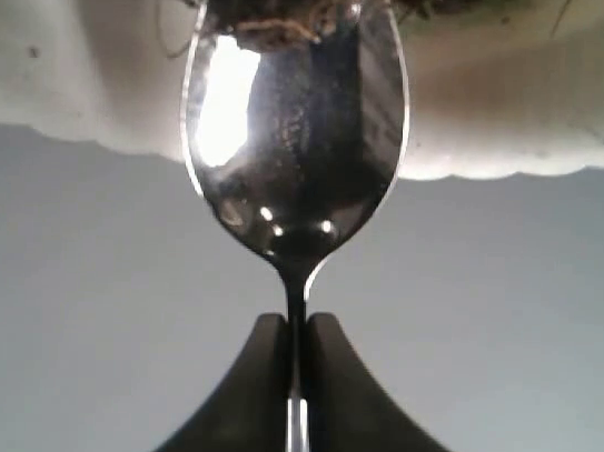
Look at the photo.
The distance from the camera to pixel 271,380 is 9 cm.
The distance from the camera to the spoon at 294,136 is 11 cm.
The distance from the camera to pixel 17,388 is 62 cm.
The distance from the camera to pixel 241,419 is 8 cm.
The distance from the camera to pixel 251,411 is 8 cm.
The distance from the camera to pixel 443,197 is 63 cm.
